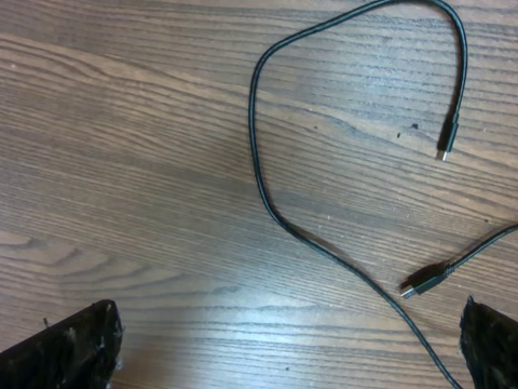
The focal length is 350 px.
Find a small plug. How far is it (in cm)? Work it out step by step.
Position in the image: (426, 279)
Edge pixels: (401, 292), (448, 266)
Apparent size = √((448 - 401)² + (292 - 266)²) = 54 px
Real size ≈ 4.5 cm
Depth = focal length × real size / apparent size = 350 × 4.5 / 54 = 29.2 cm
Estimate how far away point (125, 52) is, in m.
0.27
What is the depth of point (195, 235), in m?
0.30
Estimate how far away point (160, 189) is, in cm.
28.9
